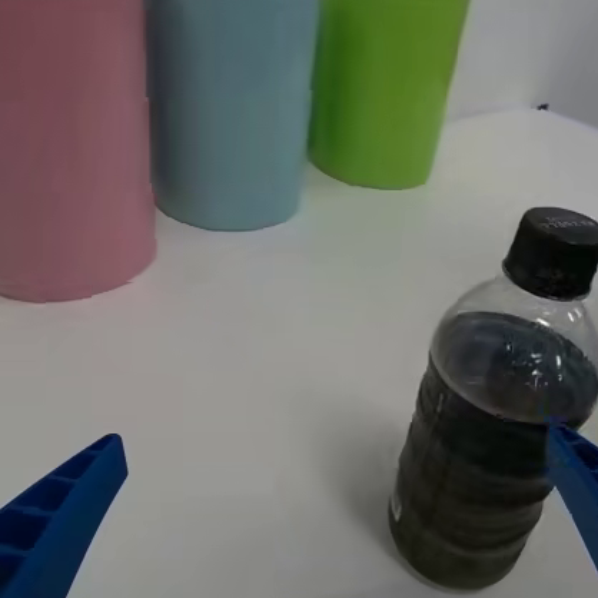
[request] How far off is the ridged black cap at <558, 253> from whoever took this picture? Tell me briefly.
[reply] The ridged black cap at <558, 253> sits about 0.188 m away.
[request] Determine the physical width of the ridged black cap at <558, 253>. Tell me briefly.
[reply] 0.029 m
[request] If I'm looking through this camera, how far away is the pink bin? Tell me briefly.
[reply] It's roughly 0.371 m from the lens.
